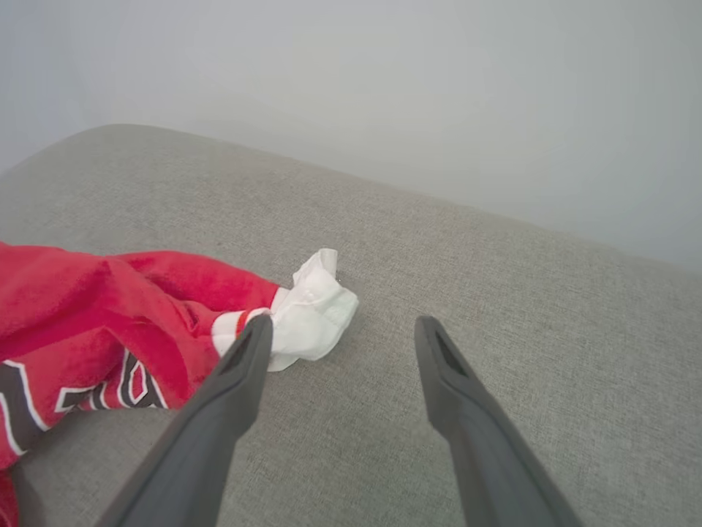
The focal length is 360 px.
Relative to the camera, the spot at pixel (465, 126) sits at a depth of 0.472m.
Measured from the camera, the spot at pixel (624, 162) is 0.418m away.
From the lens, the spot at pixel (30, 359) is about 0.189m away.
